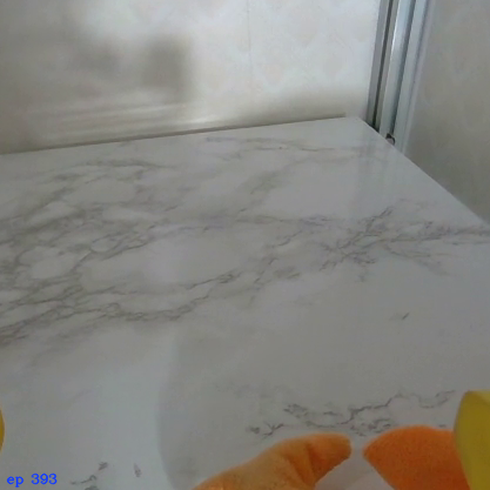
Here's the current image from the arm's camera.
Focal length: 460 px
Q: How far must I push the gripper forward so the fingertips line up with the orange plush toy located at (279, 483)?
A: 1.6 inches
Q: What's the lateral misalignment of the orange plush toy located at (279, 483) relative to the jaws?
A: right by 0.7 inches
